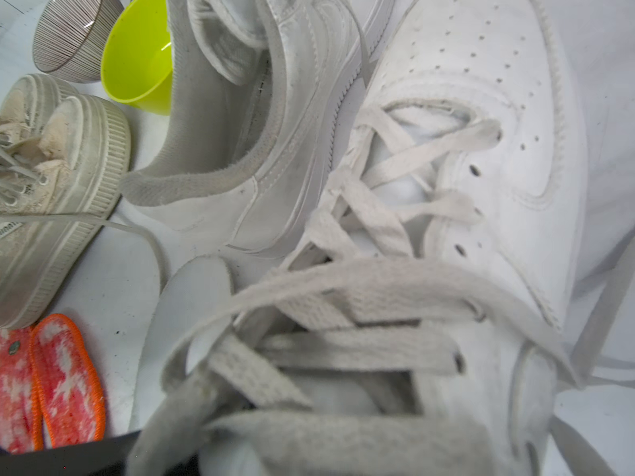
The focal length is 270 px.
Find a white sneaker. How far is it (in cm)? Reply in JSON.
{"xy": [234, 177], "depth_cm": 12.9}
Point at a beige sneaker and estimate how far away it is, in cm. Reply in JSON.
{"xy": [30, 177], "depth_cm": 25.8}
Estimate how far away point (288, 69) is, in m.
0.130
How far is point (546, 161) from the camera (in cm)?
9.2
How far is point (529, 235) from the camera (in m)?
0.083
